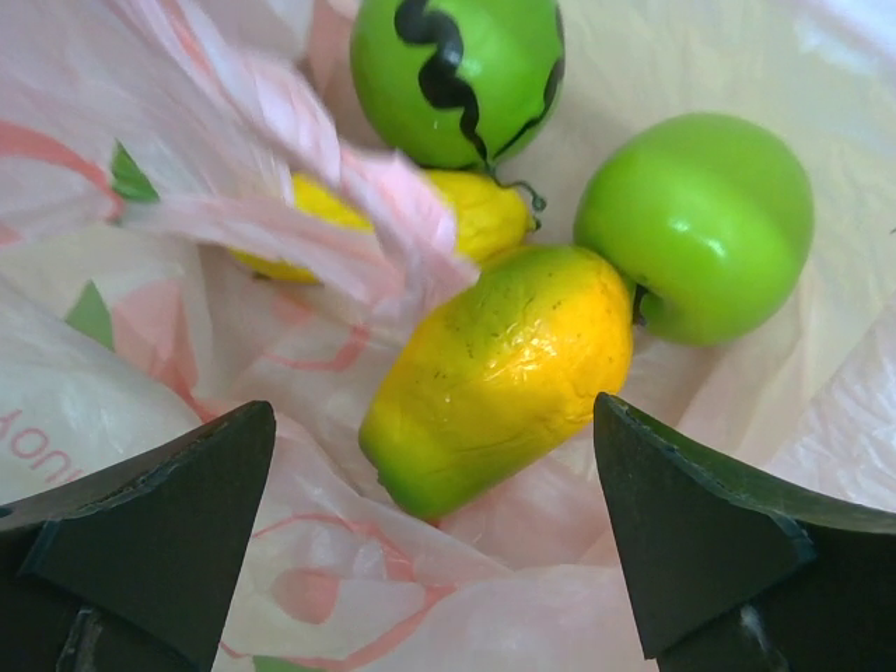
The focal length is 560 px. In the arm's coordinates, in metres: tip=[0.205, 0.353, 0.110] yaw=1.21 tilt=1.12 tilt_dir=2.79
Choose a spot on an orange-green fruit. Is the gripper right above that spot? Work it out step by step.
Orange-green fruit: pixel (496, 378)
Where the gripper would land: (436, 422)
Gap right in the picture ≈ 0.019 m
Gap up in the picture ≈ 0.012 m
Picture right, in the arm's axes = (cos(yaw), sin(yaw)) = (cos(1.21), sin(1.21)) = (0.353, 0.936)
Picture up, in the arm's axes = (-sin(yaw), cos(yaw)) = (-0.936, 0.353)
Move = gap right × picture right + gap up × picture up = 0.019 × (0.353, 0.936) + 0.012 × (-0.936, 0.353) = (-0.005, 0.022) m
Target = tip + move = (0.205, 0.353) + (-0.005, 0.022) = (0.200, 0.375) m
Distance to move = √((-0.005)² + 0.022²) = 0.023 m
Lined up (within 0.02 m)? 0.023 ≥ 0.02, so no
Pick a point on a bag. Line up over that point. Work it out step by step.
Bag: pixel (343, 556)
Where the gripper would land: (436, 422)
Gap right in the picture ≈ -0.042 m
Gap up in the picture ≈ -0.048 m
Picture right, in the arm's axes = (cos(yaw), sin(yaw)) = (cos(1.21), sin(1.21)) = (0.353, 0.936)
Picture up, in the arm's axes = (-sin(yaw), cos(yaw)) = (-0.936, 0.353)
Move = gap right × picture right + gap up × picture up = -0.042 × (0.353, 0.936) + (-0.048) × (-0.936, 0.353) = (0.030, -0.056) m
Target = tip + move = (0.205, 0.353) + (0.030, -0.056) = (0.235, 0.297) m
Distance to move = √(0.030² + (-0.056)²) = 0.064 m
Lined up already (within 0.02 m)? 0.064 ≥ 0.02, so no
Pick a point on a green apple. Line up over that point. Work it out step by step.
Green apple: pixel (702, 210)
Where the gripper would land: (436, 422)
Gap right in the picture ≈ 0.085 m
Gap up in the picture ≈ 0.063 m
Picture right, in the arm's axes = (cos(yaw), sin(yaw)) = (cos(1.21), sin(1.21)) = (0.353, 0.936)
Picture up, in the arm's axes = (-sin(yaw), cos(yaw)) = (-0.936, 0.353)
Move = gap right × picture right + gap up × picture up = 0.085 × (0.353, 0.936) + 0.063 × (-0.936, 0.353) = (-0.029, 0.102) m
Target = tip + move = (0.205, 0.353) + (-0.029, 0.102) = (0.176, 0.455) m
Distance to move = √((-0.029)² + 0.102²) = 0.106 m
Lined up already (within 0.02 m)? 0.106 ≥ 0.02, so no
